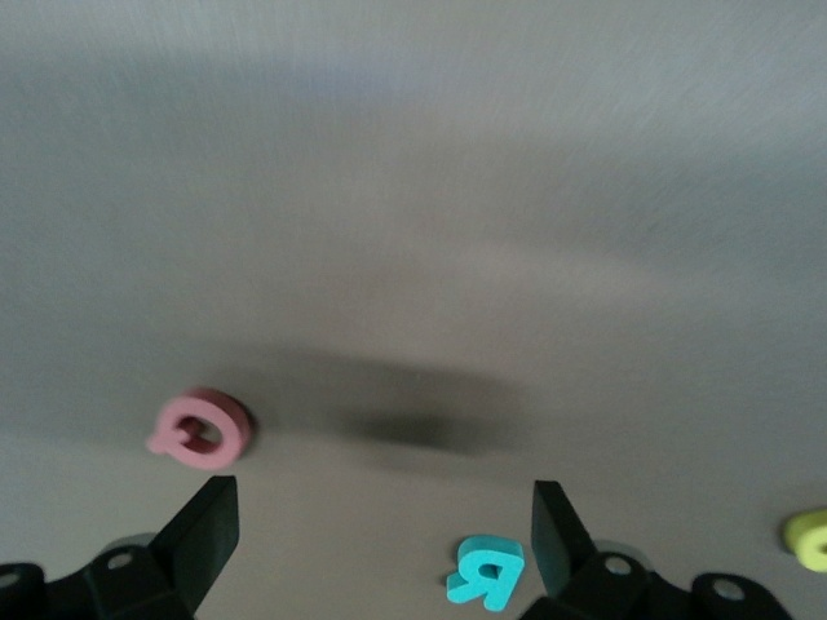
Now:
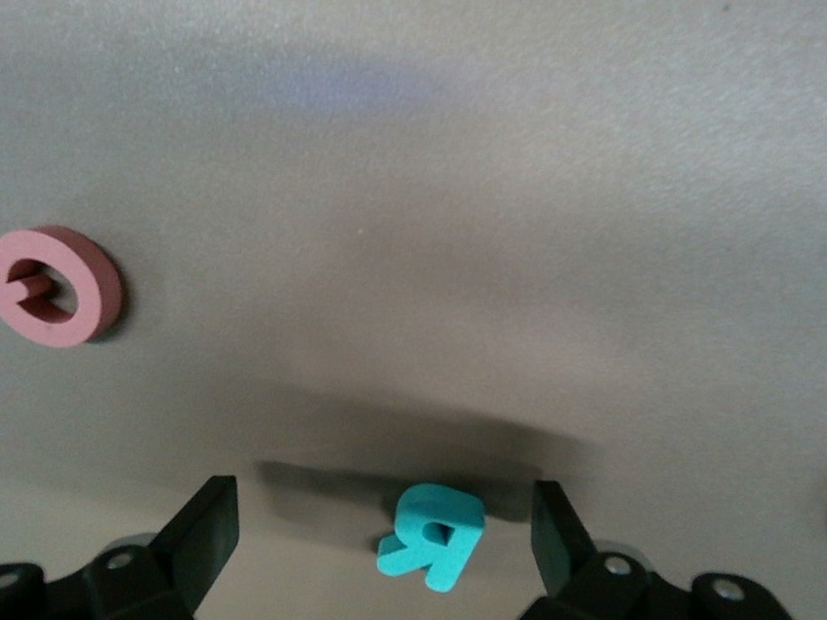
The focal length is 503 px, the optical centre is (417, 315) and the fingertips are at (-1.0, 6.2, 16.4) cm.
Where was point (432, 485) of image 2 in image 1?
[482, 536]
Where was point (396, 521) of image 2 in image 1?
[458, 564]
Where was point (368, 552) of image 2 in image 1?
[439, 585]
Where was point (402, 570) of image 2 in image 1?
[466, 598]
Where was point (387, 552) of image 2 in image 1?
[453, 586]
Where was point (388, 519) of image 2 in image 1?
[452, 562]
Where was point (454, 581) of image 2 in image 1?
[505, 603]
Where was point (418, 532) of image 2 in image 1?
[475, 571]
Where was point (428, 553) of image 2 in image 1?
[484, 585]
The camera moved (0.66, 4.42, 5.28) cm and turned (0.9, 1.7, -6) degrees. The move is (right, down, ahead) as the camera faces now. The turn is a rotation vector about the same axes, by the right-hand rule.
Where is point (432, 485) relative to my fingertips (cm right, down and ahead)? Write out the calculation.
Same point in image 1: (482, 536)
Lens distortion: small
Corrected for the turn = (482, 536) rotated by (-0.9, -1.7, 6) degrees = (443, 550)
Shift in y = 550 − 485 = 65 px
Pixels from centre = 550 − 315 = 235 px
Depth = (focal length × move down − pixels from centre × move ahead) ÷ shift = (503 × 4.42 − 235 × 5.28) ÷ 65 = (2223.26 − 1240.8) ÷ 65 = 982.46 ÷ 65 = 15.1 cm
Right of the camera = (x − centre x) × depth ÷ focal length = (432 − 417) × 15.1 ÷ 503 = 0.5 cm
Down from the camera = (y − centre y) × depth ÷ focal length = (485 − 315) × 15.1 ÷ 503 = 5.1 cm
From the fingertips = (right, down, depth) − fingertips = (0.5, 5.1, 15.1) − (-1.0, 6.2, 16.4) = (1.5, -1.1, -1.3) cm
Would closing now pinch that exact spot? maybe
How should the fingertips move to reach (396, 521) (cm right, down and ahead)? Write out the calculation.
Same point in image 1: (458, 564)
Lens distortion: small
Corrected for the turn = (458, 564) rotated by (-0.9, -1.7, 6) degrees = (416, 576)
Shift in y = 576 − 521 = 55 px
Pixels from centre = 576 − 315 = 261 px
Depth = (focal length × move down − pixels from centre × move ahead) ÷ shift = (503 × 4.42 − 261 × 5.28) ÷ 55 = (2223.26 − 1378.08) ÷ 55 = 845.18 ÷ 55 = 15.4 cm
Right of the camera = (x − centre x) × depth ÷ focal length = (396 − 417) × 15.4 ÷ 503 = -0.6 cm
Down from the camera = (y − centre y) × depth ÷ focal length = (521 − 315) × 15.4 ÷ 503 = 6.3 cm
From the fingertips = (right, down, depth) − fingertips = (-0.6, 6.3, 15.4) − (-1.0, 6.2, 16.4) = (0.4, 0.1, -1.0) cm
Would closing now pinch that exact spot? yes
